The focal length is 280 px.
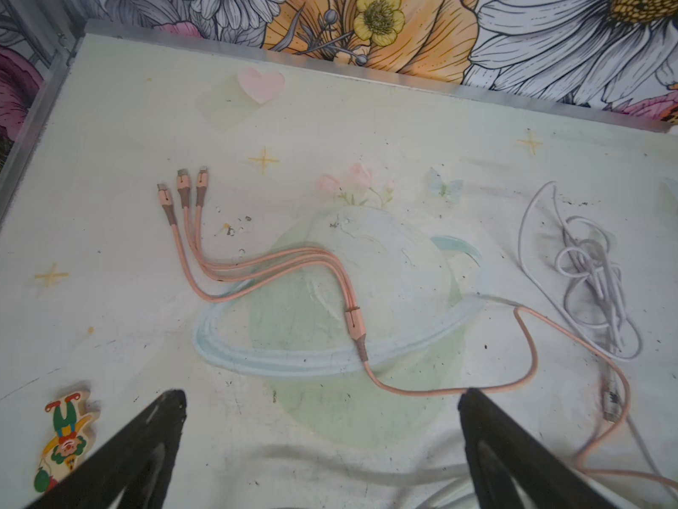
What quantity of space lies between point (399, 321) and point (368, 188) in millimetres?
129

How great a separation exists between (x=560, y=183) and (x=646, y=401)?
0.22 m

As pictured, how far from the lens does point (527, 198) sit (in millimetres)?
339

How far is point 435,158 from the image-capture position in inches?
12.97

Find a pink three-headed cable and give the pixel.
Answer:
[352,324]

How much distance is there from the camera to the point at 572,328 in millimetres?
298

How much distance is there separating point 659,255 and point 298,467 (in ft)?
1.47

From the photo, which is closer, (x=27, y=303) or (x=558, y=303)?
(x=27, y=303)

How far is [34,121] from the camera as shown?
0.28m

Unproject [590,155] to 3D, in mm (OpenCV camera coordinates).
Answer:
(322, -120, 383)

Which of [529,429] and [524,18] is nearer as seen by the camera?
[529,429]

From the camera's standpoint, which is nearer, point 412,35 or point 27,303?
point 27,303

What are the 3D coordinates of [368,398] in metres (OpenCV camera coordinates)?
(0.023, 0.109, 0.238)

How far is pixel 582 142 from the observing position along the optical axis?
1.271 feet

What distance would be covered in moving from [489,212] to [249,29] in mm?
345

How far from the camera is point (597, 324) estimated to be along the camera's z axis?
29.3 cm

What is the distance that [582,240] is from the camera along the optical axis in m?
0.33

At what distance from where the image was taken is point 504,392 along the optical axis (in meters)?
0.26
